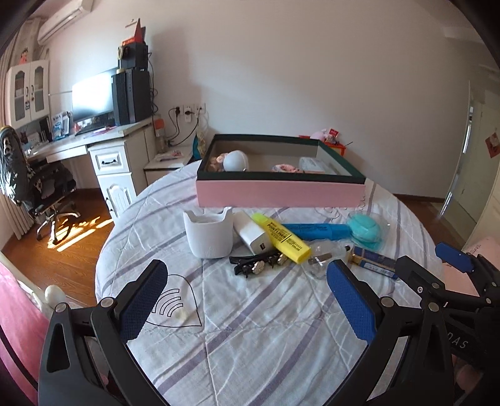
### Jaw opening for the yellow highlighter at pixel (285, 241)?
About 2.5 centimetres.

### Work out how far the pink box at pixel (257, 186) is from the striped cloth at pixel (221, 339).
About 21.1 centimetres.

### How do the pink box at pixel (257, 186) and the yellow highlighter at pixel (285, 241) compare, which is closer to the camera?
The yellow highlighter.

### Depth of the striped cloth at pixel (221, 339) from the viewer?
About 13.3 centimetres.

